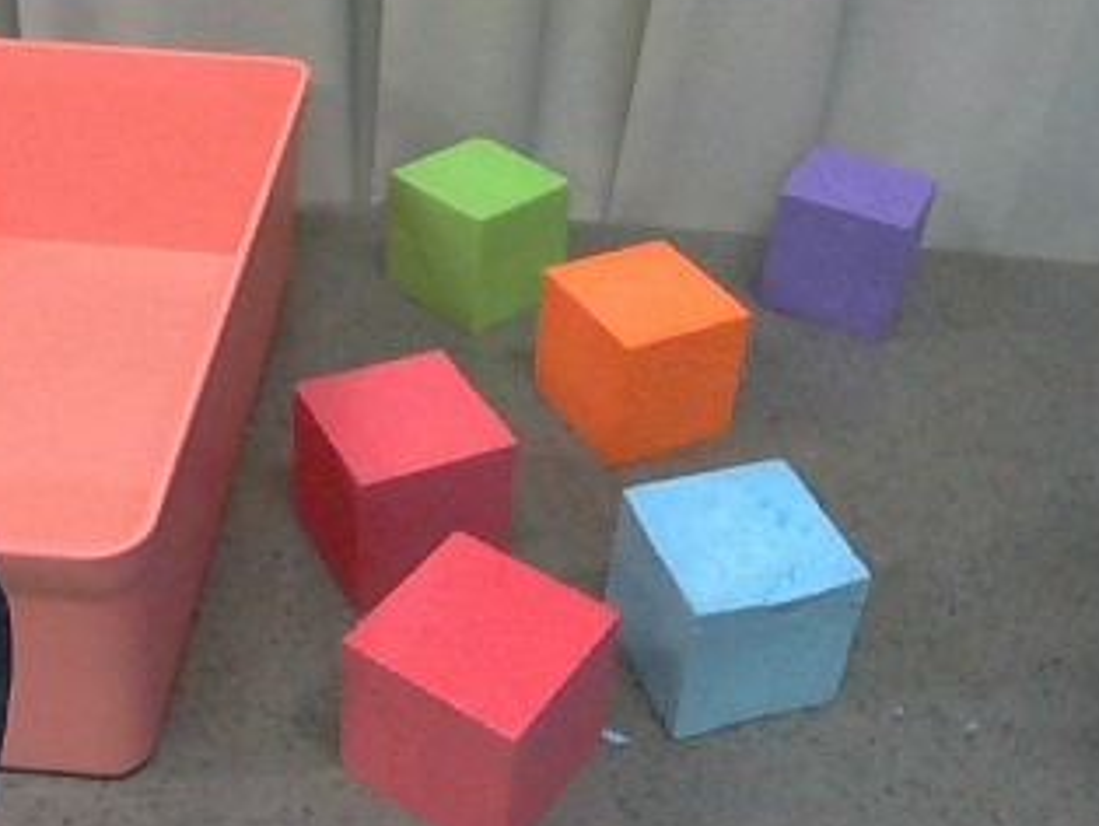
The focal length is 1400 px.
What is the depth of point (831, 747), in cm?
45.2
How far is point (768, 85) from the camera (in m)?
0.687
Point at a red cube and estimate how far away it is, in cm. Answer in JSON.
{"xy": [474, 677], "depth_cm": 38.9}
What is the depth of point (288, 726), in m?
0.446
